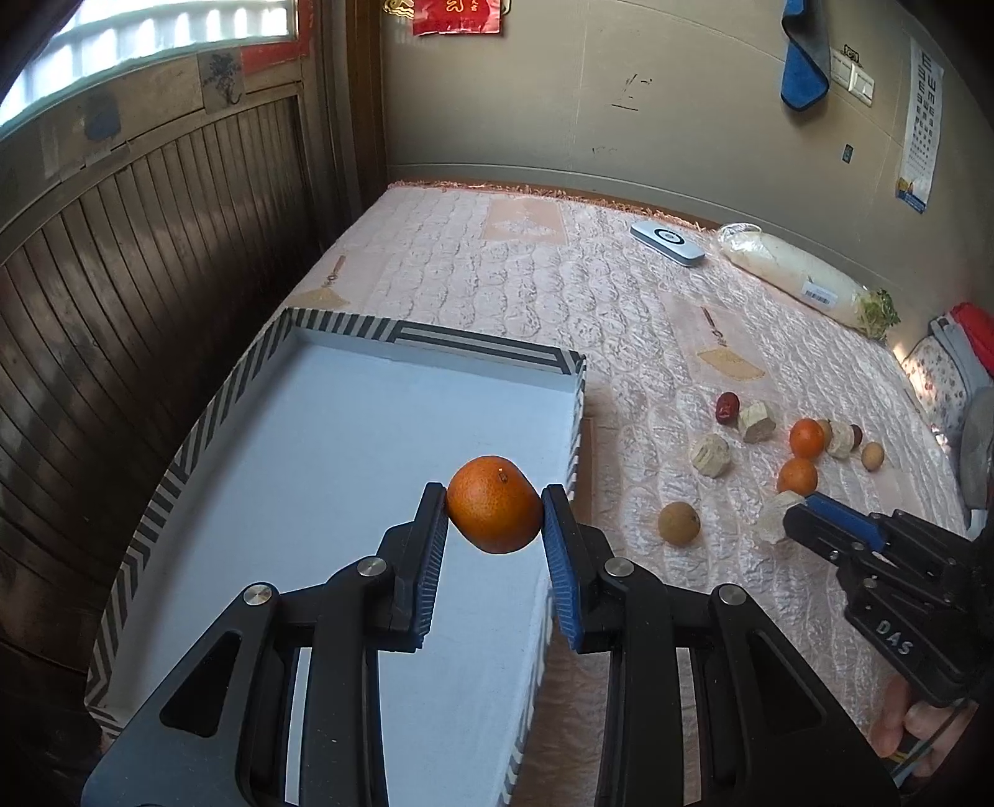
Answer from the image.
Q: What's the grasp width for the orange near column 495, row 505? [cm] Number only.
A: 2.5
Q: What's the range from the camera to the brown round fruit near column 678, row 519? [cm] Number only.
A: 18.5
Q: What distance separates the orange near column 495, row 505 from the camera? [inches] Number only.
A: 4.1
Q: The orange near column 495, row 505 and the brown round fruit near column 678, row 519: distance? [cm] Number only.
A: 13.3
